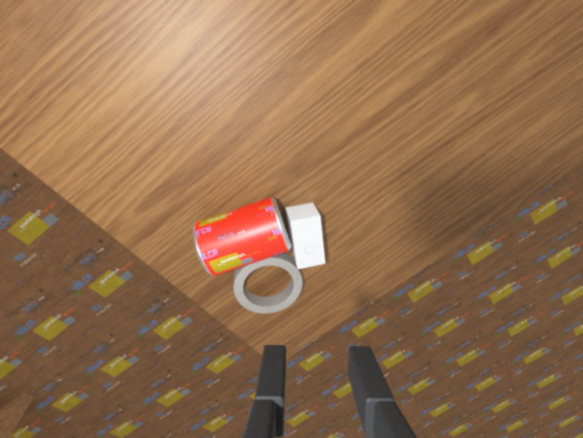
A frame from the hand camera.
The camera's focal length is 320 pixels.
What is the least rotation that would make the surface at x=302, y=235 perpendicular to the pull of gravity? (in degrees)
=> Roughly 0 degrees
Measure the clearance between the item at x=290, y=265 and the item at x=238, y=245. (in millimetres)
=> Roughly 14 millimeters
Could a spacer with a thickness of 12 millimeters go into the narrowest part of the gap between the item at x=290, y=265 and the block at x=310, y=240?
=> No
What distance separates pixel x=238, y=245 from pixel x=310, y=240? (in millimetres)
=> Roughly 100 millimeters
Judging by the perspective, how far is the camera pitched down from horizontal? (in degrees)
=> Roughly 62 degrees
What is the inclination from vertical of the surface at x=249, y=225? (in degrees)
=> Roughly 47 degrees
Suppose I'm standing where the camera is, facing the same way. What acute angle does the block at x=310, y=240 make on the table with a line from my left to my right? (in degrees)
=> Roughly 82 degrees
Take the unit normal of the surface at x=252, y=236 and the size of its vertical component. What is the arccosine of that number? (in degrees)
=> Roughly 21 degrees
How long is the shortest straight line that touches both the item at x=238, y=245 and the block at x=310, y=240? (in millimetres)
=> Roughly 4 millimeters
